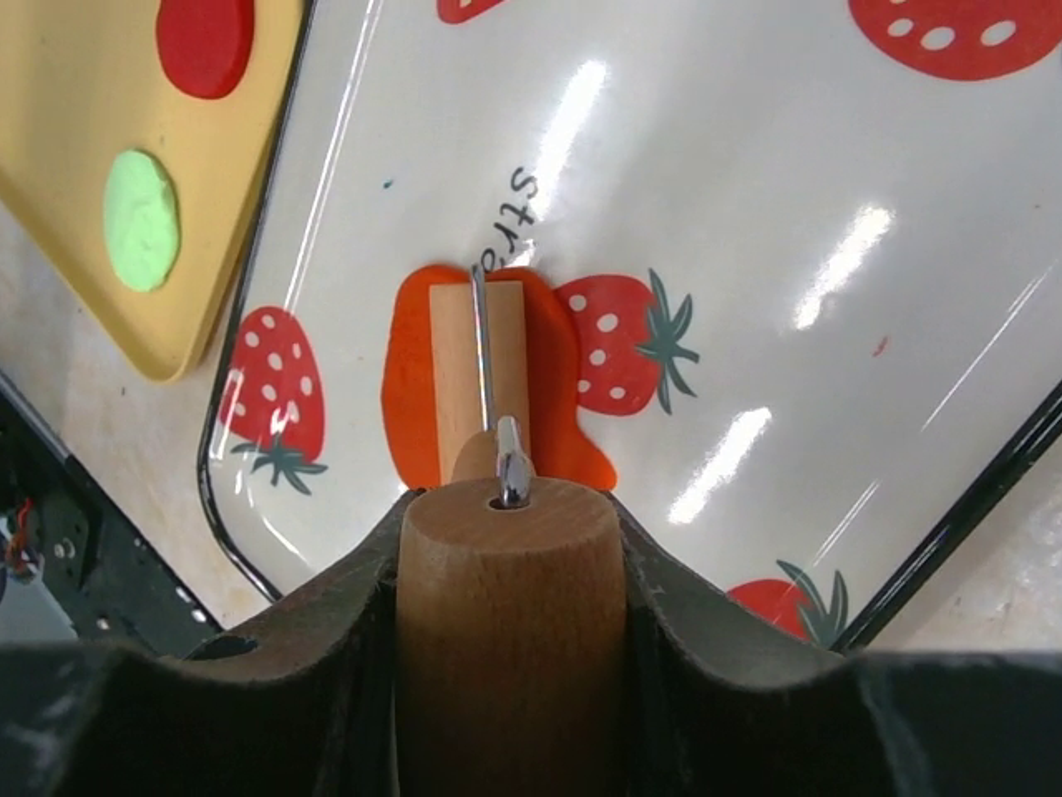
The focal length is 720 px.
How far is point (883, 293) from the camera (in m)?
0.188
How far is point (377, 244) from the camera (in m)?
0.277
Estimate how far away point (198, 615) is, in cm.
41.0
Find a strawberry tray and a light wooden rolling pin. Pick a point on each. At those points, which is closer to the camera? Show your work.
Strawberry tray: pixel (867, 211), depth: about 18.6 cm
Light wooden rolling pin: pixel (510, 573), depth: about 8.5 cm
Compare the depths: 8.5 < 18.6
Closer: light wooden rolling pin
